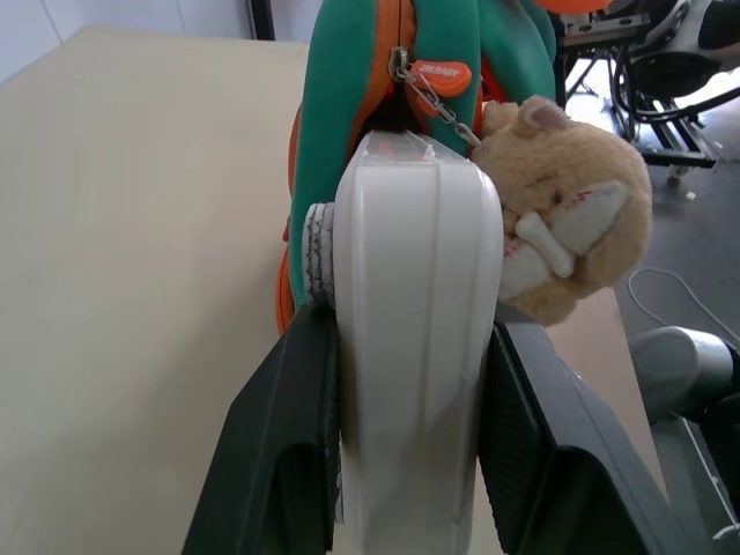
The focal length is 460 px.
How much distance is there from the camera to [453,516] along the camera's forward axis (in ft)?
0.270

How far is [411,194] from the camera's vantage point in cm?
6.8

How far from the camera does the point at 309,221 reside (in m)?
0.083

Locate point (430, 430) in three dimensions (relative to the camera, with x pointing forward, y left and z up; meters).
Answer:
(0.074, -0.010, -0.025)

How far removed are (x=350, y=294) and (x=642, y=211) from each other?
0.390 feet

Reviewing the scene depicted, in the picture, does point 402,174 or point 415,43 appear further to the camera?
point 415,43

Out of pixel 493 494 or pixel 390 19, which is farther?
pixel 390 19

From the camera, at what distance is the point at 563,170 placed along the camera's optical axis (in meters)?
0.150

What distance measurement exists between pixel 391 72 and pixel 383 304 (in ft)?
0.304

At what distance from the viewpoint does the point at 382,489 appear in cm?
7.9

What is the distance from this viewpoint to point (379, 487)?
3.12 inches

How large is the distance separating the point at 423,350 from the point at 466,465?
0.94 inches

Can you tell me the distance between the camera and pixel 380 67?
0.133 metres

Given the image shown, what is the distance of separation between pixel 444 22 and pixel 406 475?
123mm

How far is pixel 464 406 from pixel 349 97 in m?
0.097

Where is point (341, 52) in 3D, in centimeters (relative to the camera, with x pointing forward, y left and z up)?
(13.0, 0.8, 6.6)

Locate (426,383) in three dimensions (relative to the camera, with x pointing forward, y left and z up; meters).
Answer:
(0.071, -0.009, -0.016)

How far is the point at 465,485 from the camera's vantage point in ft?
0.261

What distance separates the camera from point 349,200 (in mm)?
69

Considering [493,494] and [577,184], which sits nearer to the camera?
[493,494]

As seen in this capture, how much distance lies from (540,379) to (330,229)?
4.2cm
